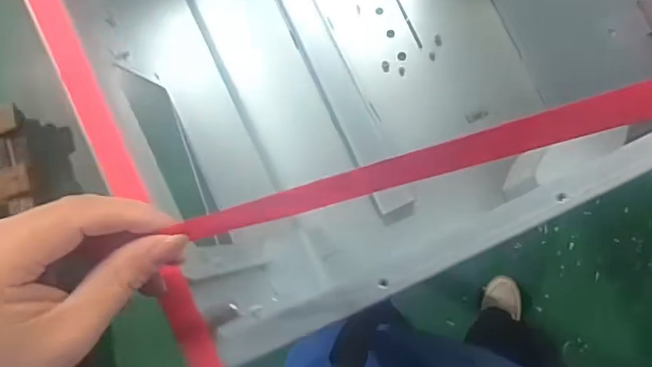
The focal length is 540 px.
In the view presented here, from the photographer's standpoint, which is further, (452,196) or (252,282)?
(452,196)

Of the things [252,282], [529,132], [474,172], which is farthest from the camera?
[474,172]

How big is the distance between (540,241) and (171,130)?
100.1 centimetres

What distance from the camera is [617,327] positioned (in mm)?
1218

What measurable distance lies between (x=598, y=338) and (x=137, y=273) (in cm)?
130.0

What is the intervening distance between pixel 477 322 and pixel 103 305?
43.82 inches

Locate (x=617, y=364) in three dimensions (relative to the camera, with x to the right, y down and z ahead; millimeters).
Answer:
(716, 443, 1225)

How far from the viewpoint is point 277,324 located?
273 mm

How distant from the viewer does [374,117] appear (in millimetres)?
573

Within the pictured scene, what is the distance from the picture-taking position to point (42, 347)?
208 millimetres

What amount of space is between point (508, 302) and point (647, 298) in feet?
1.114

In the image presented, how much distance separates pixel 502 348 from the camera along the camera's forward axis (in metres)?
1.177

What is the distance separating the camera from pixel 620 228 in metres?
1.187

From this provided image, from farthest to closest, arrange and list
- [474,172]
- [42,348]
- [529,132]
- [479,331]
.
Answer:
[479,331] > [474,172] > [42,348] > [529,132]

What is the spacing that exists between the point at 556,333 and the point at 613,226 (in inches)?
11.38

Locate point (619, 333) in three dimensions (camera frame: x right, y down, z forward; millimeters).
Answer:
(715, 365, 1216)

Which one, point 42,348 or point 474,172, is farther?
point 474,172

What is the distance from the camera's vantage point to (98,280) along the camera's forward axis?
21.7 centimetres

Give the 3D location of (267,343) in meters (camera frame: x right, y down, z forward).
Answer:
(-0.028, 0.078, 0.266)

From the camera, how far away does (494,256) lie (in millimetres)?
1207

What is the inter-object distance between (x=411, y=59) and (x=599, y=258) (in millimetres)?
908

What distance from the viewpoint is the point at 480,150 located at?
188mm

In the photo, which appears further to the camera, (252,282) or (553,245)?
(553,245)
